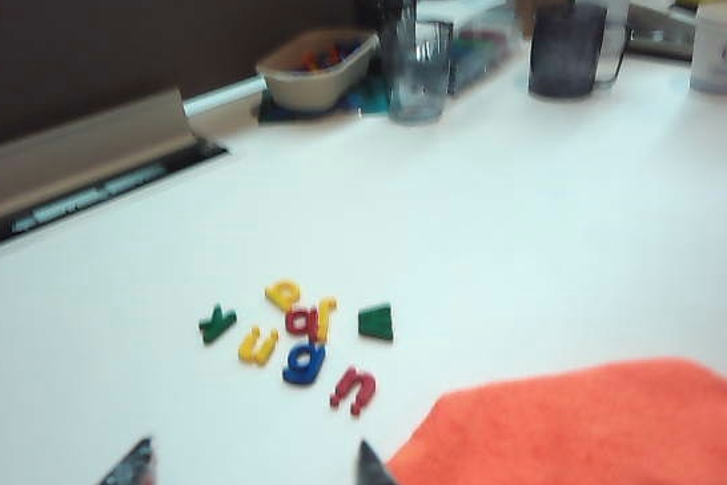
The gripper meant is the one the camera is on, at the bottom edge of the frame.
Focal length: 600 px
<question>Is the orange cloth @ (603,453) at a distance of less than 6 inches from the tips of the gripper fingers?</question>
<answer>No.</answer>
